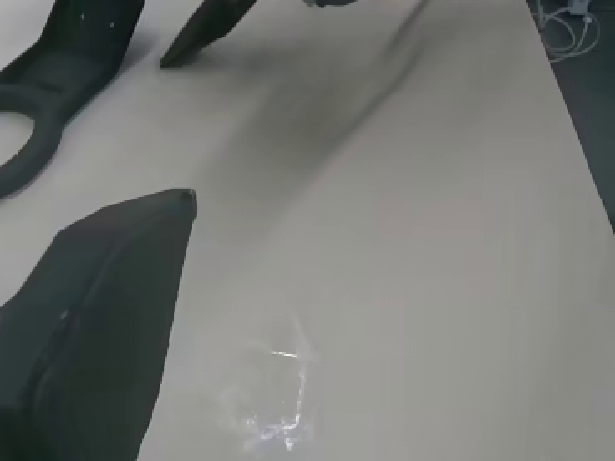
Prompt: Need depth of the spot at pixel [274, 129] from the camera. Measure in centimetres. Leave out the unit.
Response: 33.2

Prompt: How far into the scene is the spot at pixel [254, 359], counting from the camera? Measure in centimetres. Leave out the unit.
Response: 25.7

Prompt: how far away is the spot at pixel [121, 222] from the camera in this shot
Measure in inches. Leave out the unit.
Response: 3.3

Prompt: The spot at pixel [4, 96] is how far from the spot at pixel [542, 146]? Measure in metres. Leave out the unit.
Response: 0.275

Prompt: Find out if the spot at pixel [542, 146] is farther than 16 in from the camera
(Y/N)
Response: N

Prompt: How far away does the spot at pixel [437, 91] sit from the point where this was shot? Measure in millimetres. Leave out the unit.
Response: 345

